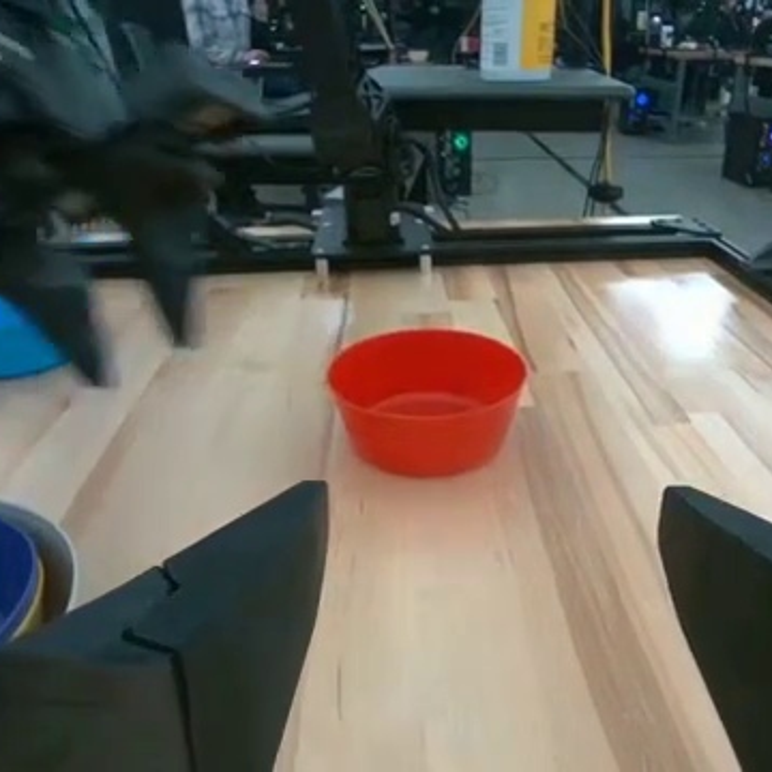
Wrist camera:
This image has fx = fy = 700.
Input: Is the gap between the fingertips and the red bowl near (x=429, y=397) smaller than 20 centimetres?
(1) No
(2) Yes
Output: (1)
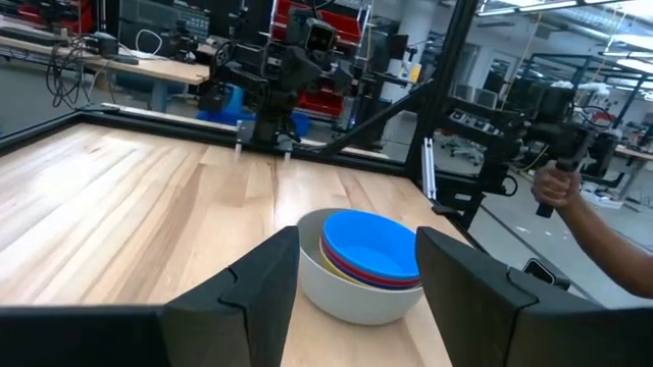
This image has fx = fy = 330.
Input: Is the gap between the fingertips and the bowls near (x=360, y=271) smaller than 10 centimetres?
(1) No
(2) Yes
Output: (1)
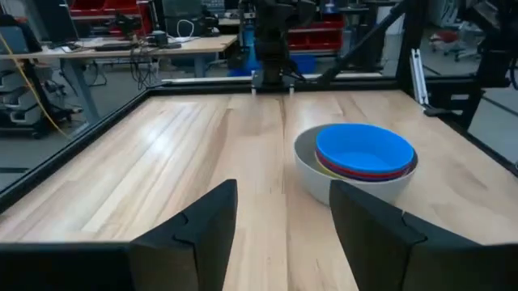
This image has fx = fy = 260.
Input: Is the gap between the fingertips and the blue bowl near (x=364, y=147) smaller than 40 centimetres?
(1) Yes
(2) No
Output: (1)
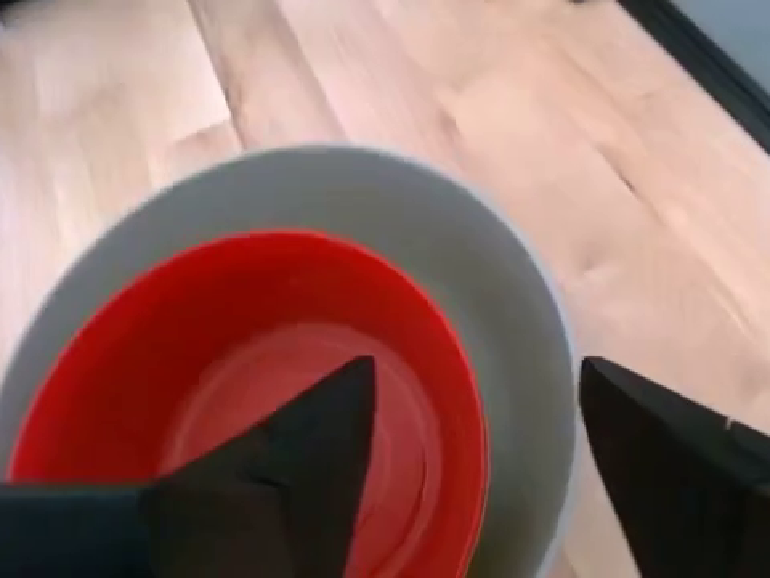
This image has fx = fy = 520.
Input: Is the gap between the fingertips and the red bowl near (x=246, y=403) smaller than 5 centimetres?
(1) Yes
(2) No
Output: (2)
